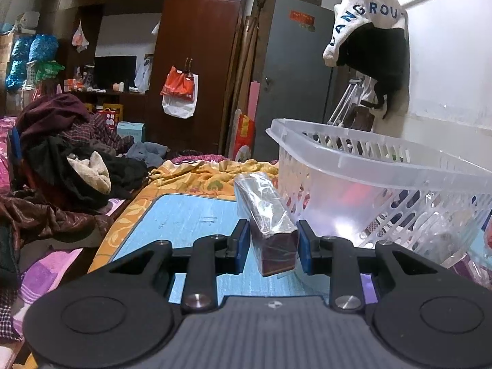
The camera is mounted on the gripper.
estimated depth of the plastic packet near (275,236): 13 centimeters
